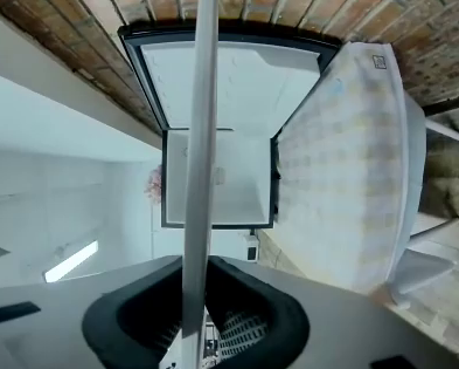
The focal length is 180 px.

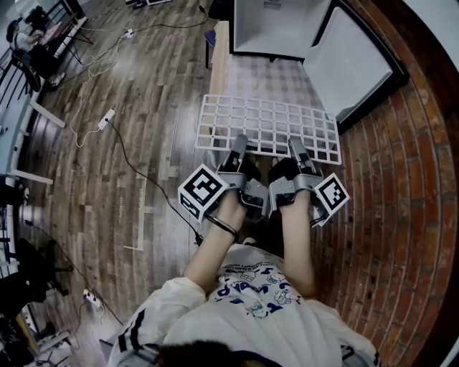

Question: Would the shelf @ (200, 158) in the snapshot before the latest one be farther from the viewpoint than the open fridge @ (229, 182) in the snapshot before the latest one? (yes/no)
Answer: no

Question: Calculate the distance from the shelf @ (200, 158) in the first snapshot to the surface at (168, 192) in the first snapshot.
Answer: approx. 643 mm

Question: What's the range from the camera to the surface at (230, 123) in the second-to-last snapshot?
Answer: approx. 617 mm

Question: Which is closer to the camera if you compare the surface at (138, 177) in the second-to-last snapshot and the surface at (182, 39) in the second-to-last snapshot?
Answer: the surface at (182, 39) in the second-to-last snapshot

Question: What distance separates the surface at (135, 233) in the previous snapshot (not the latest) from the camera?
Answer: approx. 3329 mm

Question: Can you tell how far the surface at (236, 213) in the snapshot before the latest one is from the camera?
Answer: approx. 741 mm

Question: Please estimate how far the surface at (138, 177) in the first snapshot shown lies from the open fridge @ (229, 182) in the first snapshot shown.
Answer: approx. 3129 mm

